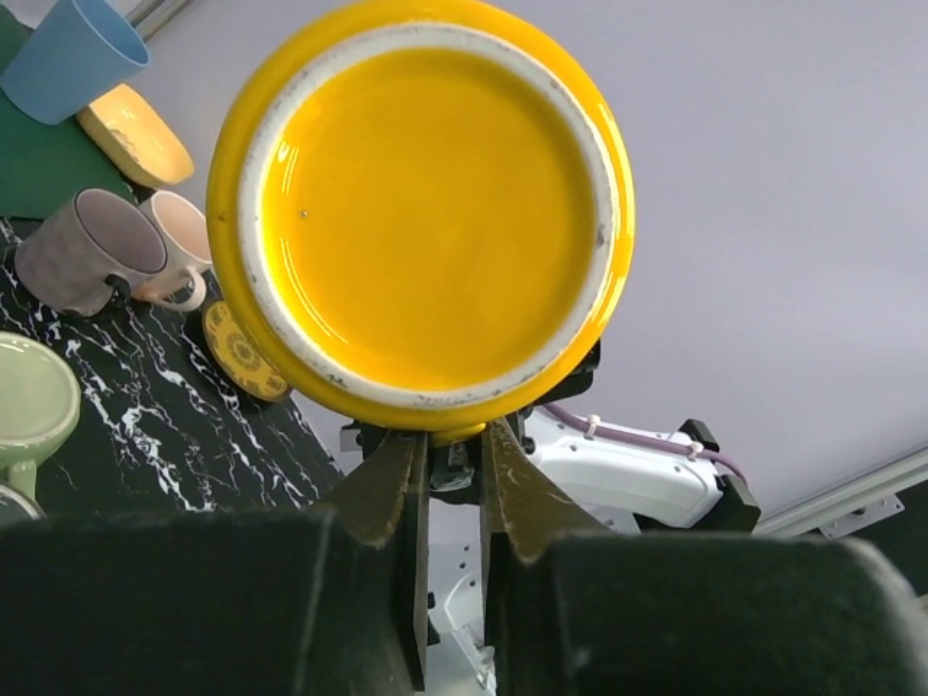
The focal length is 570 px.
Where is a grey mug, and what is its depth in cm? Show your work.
Position in the image: (97, 250)
Endpoints: (40, 300), (141, 213)
Size in pixels = √((141 - 40)² + (300 - 213)²) = 133 px
Real size ≈ 11.4 cm
Distance = focal length · real size / size in pixels = 570 · 11.4 / 133 = 48.9 cm
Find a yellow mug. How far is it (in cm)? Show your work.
Position in the image: (421, 203)
Endpoints: (208, 216), (632, 216)
Size in pixels = 632 - 208 = 424 px
Real size ≈ 8.0 cm
Distance = focal length · real size / size in pixels = 570 · 8.0 / 424 = 10.8 cm
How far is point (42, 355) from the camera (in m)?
0.342
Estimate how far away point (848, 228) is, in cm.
67.7
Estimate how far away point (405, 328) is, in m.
0.111
